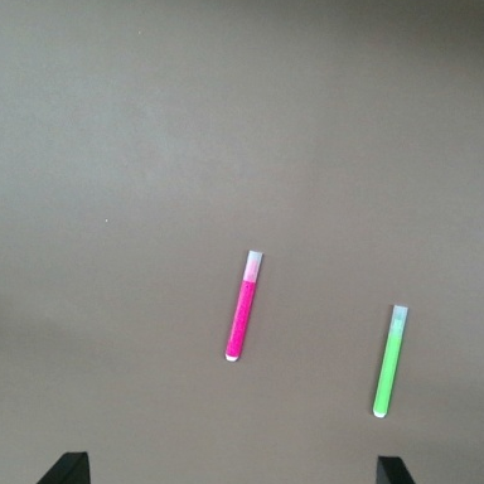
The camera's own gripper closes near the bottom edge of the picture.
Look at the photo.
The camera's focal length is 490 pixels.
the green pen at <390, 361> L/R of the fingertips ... Right
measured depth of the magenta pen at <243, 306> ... 579 millimeters
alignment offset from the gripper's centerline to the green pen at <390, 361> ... 152 millimeters right / 67 millimeters down
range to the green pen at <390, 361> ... 562 millimeters
